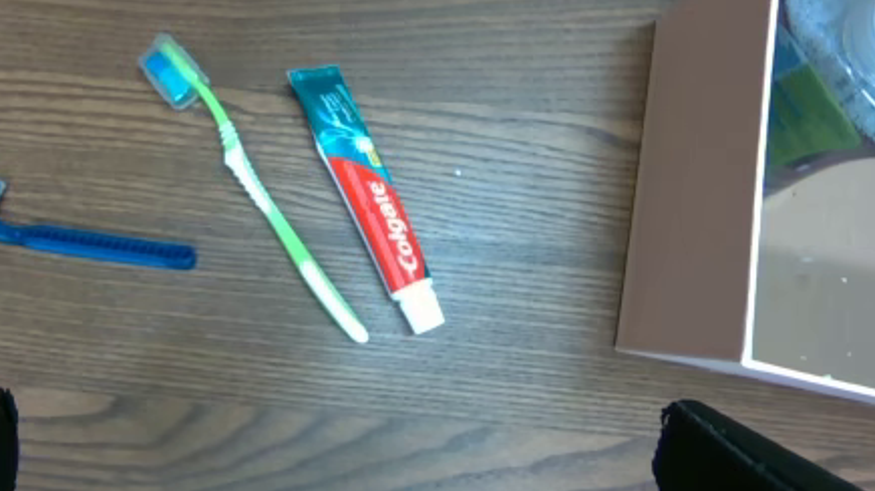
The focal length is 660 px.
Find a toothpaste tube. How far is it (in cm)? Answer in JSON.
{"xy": [342, 137], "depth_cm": 32.6}
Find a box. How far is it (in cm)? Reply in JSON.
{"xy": [803, 288], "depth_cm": 33.1}
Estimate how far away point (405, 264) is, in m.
0.311
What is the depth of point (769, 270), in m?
0.333
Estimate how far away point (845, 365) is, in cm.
32.4
